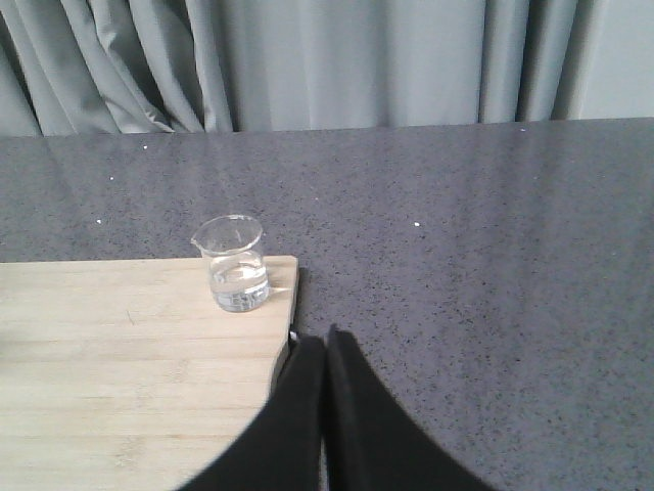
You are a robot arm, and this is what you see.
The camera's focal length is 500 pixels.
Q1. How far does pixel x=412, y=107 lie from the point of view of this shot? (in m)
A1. 0.700 m

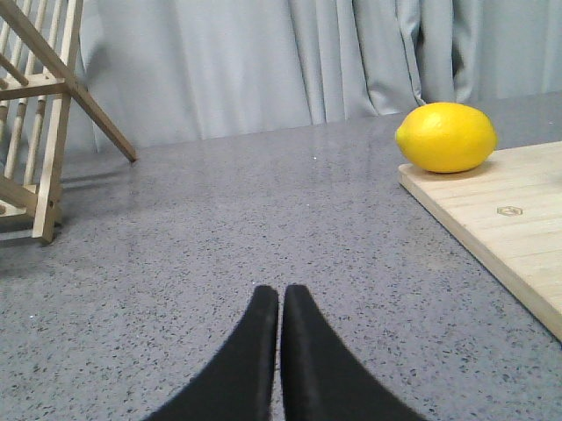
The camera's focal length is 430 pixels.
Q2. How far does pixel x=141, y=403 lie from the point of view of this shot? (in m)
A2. 0.219 m

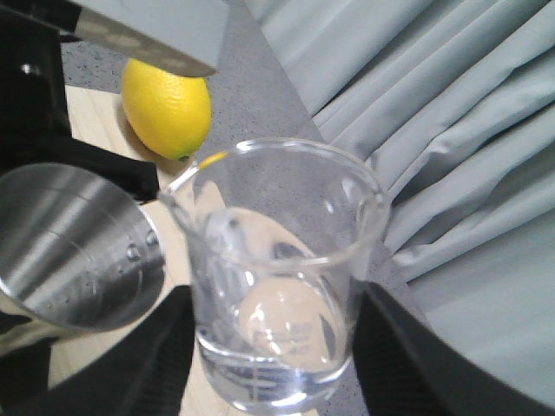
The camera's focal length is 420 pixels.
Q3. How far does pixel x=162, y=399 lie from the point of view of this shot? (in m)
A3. 0.085 m

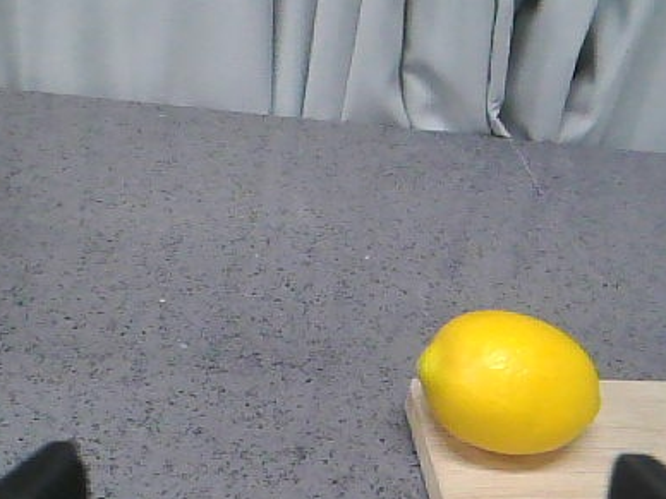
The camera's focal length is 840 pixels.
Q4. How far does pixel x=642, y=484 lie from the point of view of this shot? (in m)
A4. 0.101 m

